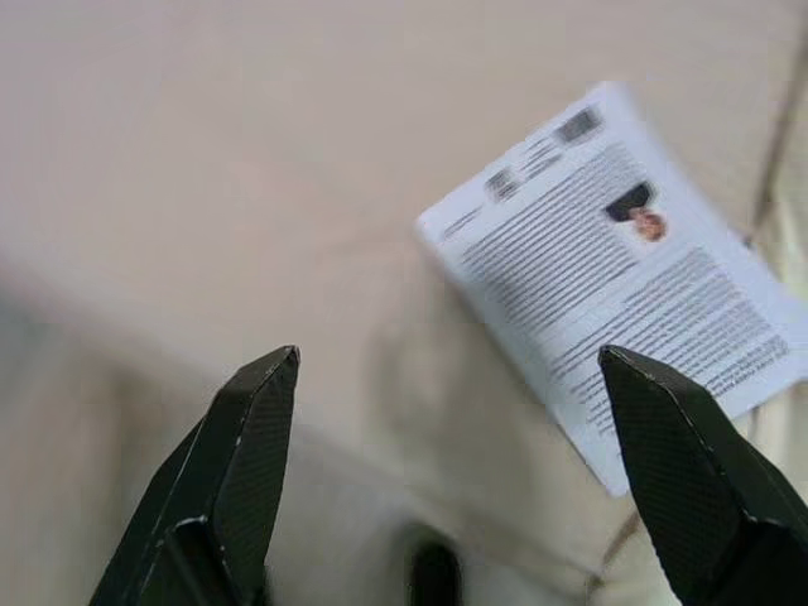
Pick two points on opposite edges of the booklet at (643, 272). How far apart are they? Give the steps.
True size ≈ 12.1 cm
Edge pixels: (518, 366), (718, 217)
Size in the image = √((718 − 518)² + (366 − 217)²) = 249 px
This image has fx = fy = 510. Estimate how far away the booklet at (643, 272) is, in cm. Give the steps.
Distance from the camera = focal length × true size ÷ size in the image = 510 × 12.1 ÷ 249 = 24.8 cm
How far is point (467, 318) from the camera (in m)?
0.242
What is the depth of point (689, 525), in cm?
7.6
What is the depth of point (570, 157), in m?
0.255
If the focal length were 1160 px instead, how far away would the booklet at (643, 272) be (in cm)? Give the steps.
Distance from the camera = focal length × true size ÷ size in the image = 1160 × 12.1 ÷ 249 = 56.4 cm
